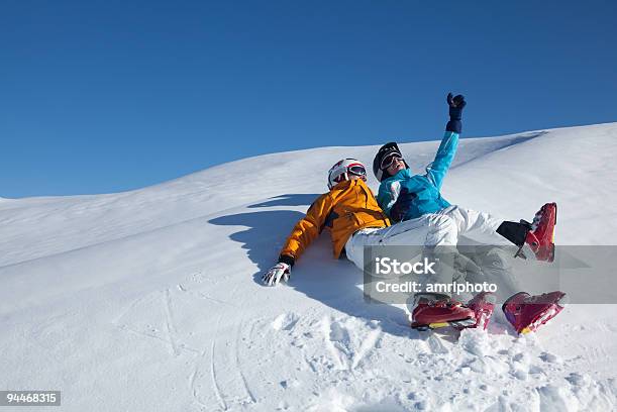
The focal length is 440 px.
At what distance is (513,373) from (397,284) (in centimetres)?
107

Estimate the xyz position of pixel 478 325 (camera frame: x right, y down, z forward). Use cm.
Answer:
(103, 72, 265)

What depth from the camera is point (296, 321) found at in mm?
2805

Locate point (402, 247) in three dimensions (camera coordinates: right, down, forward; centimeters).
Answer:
(68, 31, 319)

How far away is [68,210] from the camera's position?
377 inches

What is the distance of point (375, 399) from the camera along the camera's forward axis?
2184 millimetres

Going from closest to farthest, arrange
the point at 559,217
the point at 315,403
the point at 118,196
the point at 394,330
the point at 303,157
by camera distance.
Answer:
the point at 315,403, the point at 394,330, the point at 559,217, the point at 118,196, the point at 303,157

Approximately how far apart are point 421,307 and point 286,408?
990 mm

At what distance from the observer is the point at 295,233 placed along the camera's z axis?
366cm

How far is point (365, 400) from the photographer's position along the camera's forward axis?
2186mm

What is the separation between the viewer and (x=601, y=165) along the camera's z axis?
6.74 metres

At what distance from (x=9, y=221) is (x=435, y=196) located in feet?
29.5

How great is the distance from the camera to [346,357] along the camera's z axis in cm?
247

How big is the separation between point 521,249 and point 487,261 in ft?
0.84

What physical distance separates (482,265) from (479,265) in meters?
0.03

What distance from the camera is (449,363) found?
2.41 meters

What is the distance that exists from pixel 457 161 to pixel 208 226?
23.7 feet

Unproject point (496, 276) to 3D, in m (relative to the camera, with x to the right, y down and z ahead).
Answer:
(1.35, 0.50, 3.15)

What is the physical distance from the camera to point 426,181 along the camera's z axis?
435cm

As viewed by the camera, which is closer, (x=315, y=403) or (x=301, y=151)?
(x=315, y=403)

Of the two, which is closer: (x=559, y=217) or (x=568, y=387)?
(x=568, y=387)

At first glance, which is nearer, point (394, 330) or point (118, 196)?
point (394, 330)

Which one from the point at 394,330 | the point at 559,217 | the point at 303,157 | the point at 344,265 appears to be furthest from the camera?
the point at 303,157
